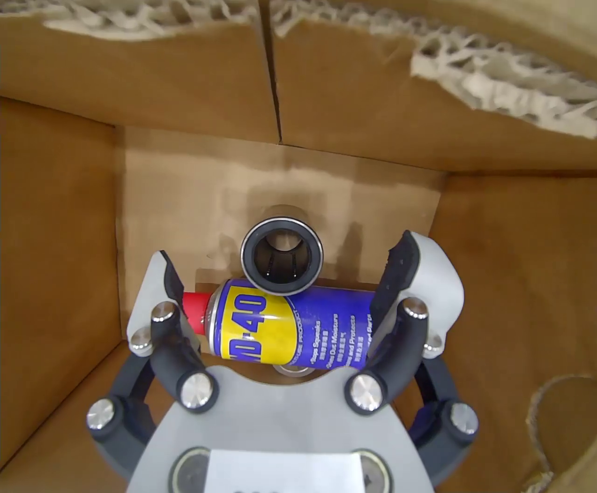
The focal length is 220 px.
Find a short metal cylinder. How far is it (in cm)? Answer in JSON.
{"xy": [281, 262], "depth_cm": 18.0}
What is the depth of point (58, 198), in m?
0.14
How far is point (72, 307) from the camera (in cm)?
16.3
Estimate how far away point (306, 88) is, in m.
0.07
